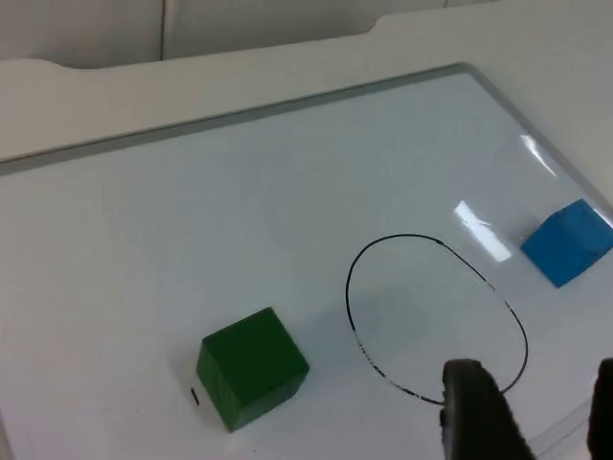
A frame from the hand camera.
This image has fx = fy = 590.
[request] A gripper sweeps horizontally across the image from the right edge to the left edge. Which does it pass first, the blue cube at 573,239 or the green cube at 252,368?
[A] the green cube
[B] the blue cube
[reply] [B]
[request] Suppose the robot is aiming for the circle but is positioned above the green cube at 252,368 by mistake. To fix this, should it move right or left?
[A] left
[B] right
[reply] [B]
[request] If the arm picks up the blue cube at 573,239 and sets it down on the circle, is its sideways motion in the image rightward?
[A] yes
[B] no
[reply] [B]
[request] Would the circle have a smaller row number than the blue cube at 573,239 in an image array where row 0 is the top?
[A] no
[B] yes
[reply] [A]
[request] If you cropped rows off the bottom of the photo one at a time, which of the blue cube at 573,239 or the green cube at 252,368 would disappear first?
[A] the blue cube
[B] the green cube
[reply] [B]
